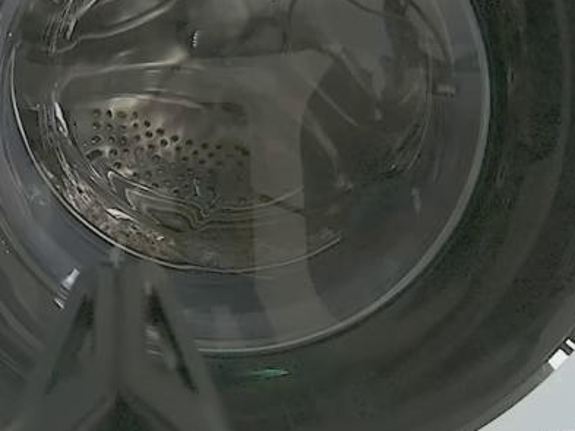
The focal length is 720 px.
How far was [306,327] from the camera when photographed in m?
0.438

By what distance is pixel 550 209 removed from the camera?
0.383 m

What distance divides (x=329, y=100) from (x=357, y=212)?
6.8 cm

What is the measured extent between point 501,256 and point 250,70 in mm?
163

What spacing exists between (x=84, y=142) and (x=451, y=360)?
24.0 centimetres

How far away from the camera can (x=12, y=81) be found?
37.8 centimetres

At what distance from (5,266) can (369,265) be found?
211mm

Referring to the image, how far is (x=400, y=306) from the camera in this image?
0.427m

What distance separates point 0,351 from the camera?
402 mm

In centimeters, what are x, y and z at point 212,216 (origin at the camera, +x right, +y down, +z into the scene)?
(-4.4, 0.1, 42.6)

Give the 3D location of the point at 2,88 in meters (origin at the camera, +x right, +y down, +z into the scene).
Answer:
(-0.160, -0.072, 0.380)

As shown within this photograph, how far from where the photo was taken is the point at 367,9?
0.368m

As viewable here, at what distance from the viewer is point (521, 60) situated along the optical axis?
360 mm

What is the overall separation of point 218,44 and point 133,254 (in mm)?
144

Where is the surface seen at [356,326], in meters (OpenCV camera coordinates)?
(0.038, 0.064, 0.434)

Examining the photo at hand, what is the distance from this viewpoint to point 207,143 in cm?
40.5

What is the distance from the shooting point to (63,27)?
36.5 cm

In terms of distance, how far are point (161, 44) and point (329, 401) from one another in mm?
228
